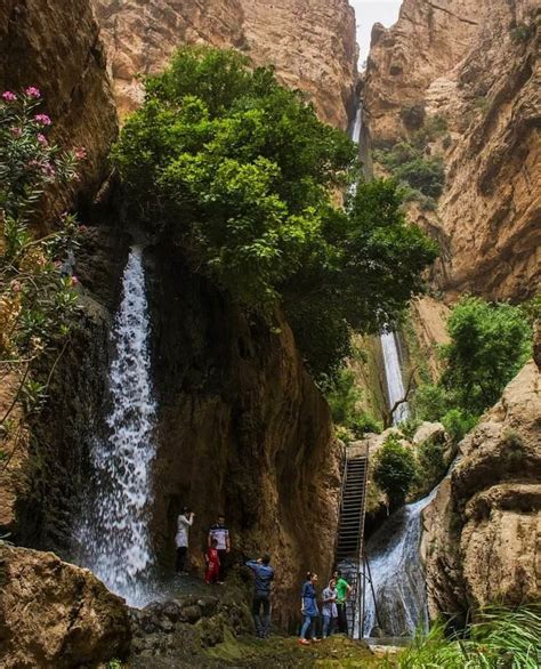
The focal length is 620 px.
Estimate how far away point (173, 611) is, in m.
8.586
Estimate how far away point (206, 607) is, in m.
9.430
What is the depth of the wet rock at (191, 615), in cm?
886.7
